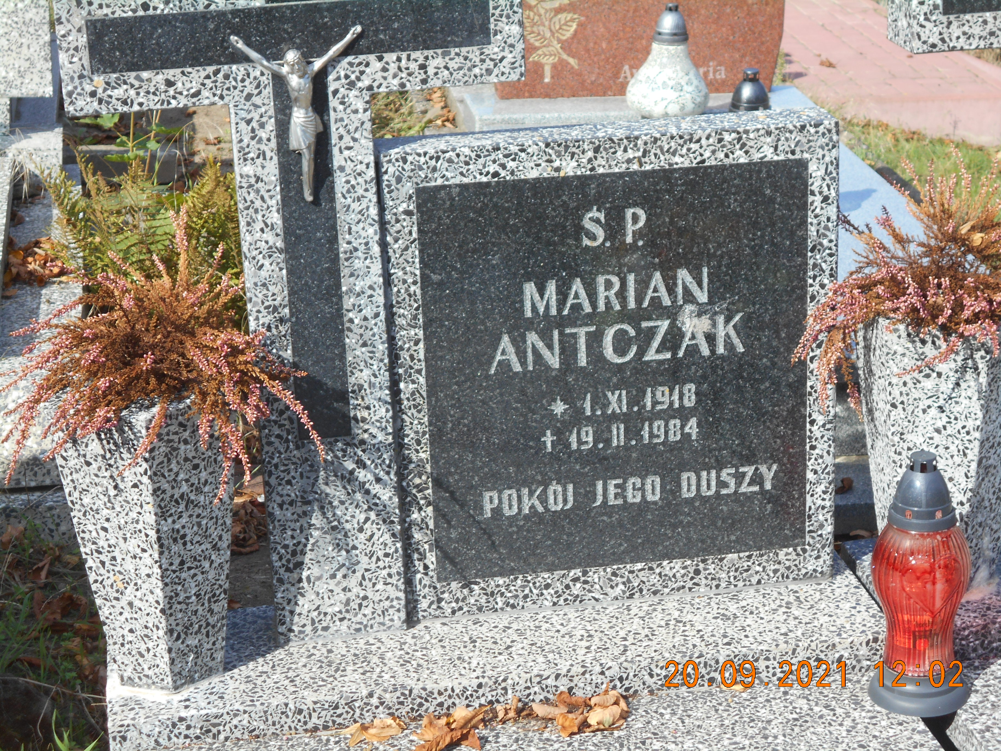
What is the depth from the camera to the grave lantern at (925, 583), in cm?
214.5
